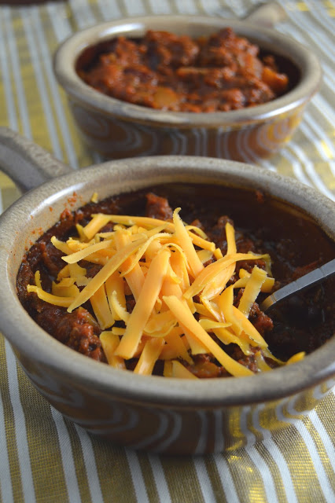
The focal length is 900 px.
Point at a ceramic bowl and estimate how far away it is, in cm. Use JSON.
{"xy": [185, 129], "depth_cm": 43.1}
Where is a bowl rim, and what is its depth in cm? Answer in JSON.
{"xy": [185, 118], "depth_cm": 43.0}
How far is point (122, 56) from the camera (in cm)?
51.2
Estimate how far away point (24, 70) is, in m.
0.590
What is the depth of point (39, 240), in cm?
36.5
